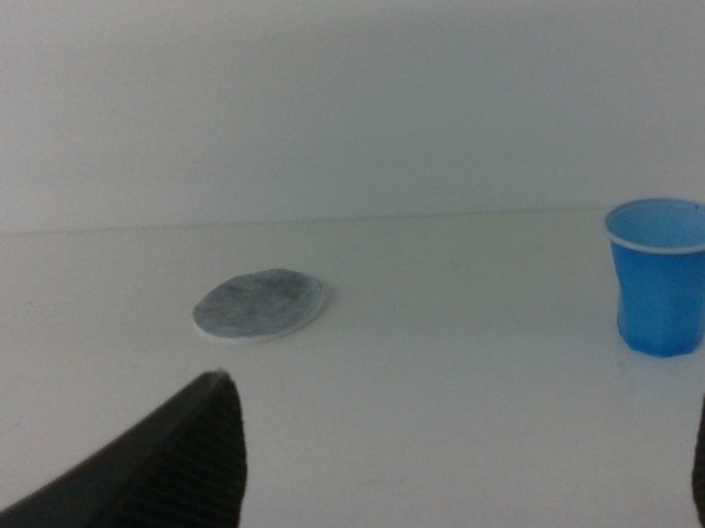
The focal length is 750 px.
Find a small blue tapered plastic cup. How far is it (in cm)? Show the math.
Pixel: (669, 231)
Edge pixels: (665, 198), (685, 353)
Size in the image = √((685 − 665)² + (353 − 198)²) = 156 px
Actual size ≈ 9.3 cm
Depth = focal length × actual size / size in the image = 750 × 9.3 / 156 = 44.7 cm
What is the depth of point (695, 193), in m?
0.639
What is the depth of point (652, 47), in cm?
59.2
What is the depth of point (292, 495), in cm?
36.7
